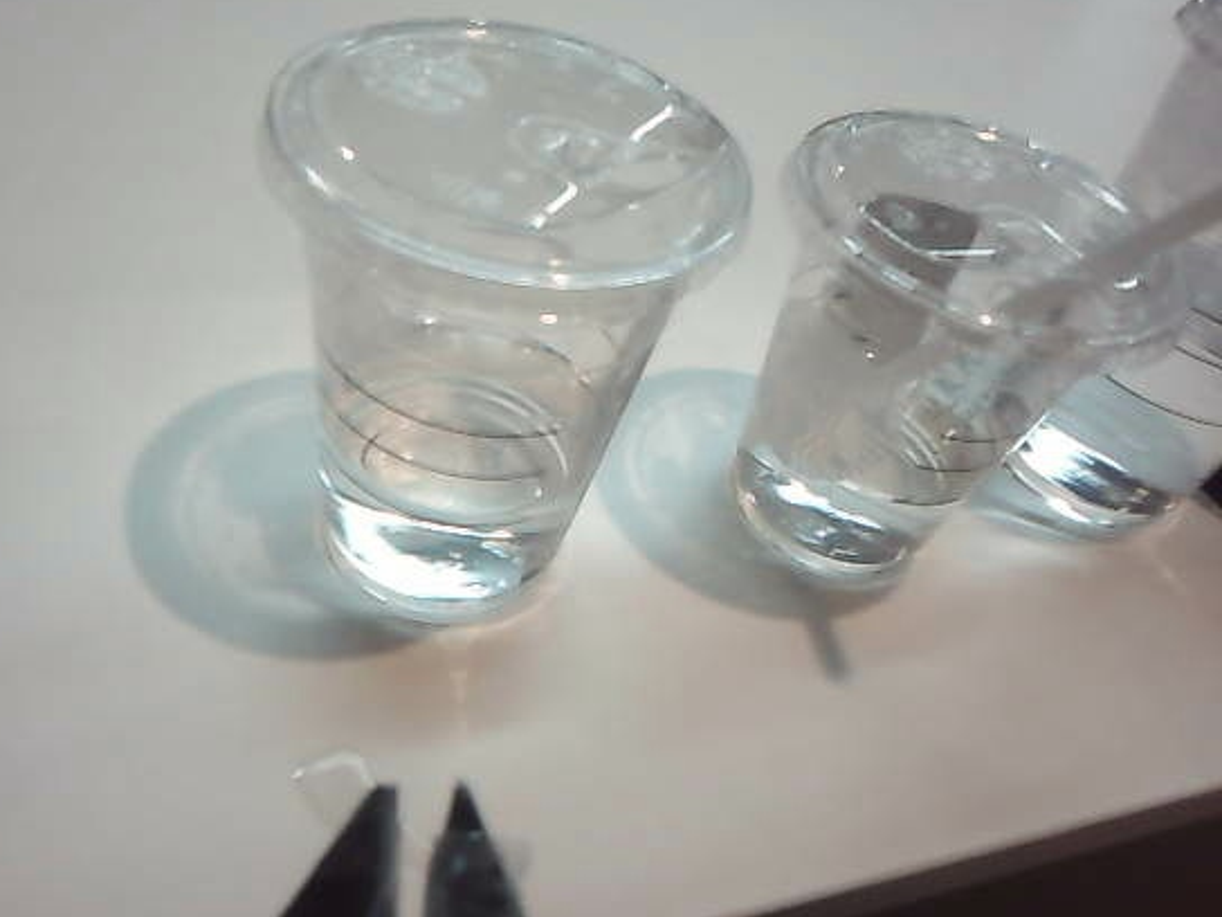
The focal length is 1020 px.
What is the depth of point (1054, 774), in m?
0.265
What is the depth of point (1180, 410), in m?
0.295
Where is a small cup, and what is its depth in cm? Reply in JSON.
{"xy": [511, 201], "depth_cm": 18.7}
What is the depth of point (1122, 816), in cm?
26.1
